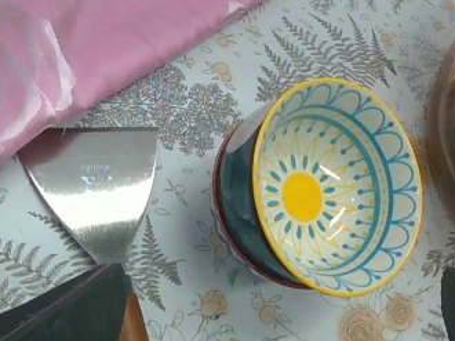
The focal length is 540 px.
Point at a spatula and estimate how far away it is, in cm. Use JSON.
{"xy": [91, 174], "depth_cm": 33.2}
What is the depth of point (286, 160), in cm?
33.5
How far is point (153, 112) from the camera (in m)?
0.37
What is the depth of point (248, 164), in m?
0.27
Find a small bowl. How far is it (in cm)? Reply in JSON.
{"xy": [335, 174], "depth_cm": 35.3}
